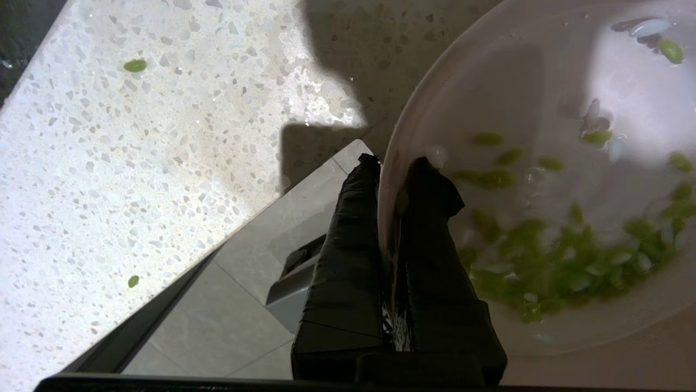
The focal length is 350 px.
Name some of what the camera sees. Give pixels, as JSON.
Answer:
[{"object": "pale pink bowl", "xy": [544, 82]}]

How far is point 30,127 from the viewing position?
147mm

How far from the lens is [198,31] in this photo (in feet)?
0.401
